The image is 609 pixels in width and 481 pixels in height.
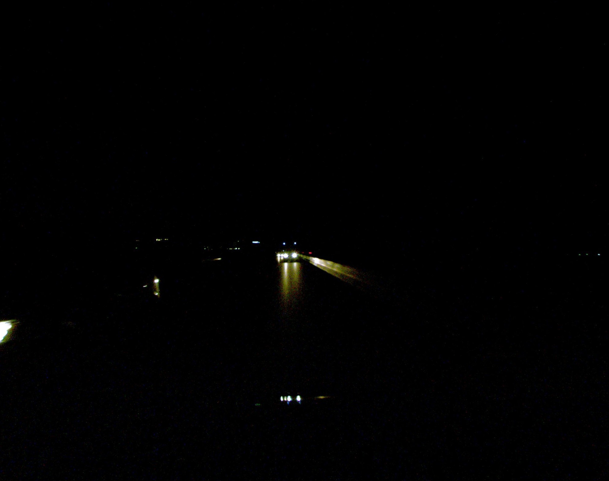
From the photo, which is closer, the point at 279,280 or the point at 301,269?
the point at 279,280

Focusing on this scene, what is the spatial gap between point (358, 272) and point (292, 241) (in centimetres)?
3596

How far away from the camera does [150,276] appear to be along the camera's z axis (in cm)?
630

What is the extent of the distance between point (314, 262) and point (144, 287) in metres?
27.8

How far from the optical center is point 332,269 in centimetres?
1881

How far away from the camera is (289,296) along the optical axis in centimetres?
1034

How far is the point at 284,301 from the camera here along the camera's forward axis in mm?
9328

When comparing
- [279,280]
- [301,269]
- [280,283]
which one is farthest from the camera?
[301,269]

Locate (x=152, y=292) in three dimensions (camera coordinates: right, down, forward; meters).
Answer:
(-3.51, 1.20, 6.18)

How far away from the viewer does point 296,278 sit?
17041mm

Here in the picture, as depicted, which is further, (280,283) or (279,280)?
(279,280)

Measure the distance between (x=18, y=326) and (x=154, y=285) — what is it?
2966 millimetres

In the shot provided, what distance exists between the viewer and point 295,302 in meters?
9.01

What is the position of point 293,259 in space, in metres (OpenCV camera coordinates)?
(-1.87, 3.11, 45.39)

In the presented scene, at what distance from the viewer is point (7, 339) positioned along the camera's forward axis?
315 centimetres

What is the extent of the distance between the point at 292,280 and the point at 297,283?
58.0 inches

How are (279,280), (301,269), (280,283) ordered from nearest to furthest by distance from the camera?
(280,283)
(279,280)
(301,269)

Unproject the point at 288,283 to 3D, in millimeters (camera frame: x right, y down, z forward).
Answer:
(-816, 2235, 14284)

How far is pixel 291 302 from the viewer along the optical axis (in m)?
8.97

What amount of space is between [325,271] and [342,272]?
606 centimetres

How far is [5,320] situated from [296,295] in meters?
8.08

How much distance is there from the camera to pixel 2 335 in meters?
3.08
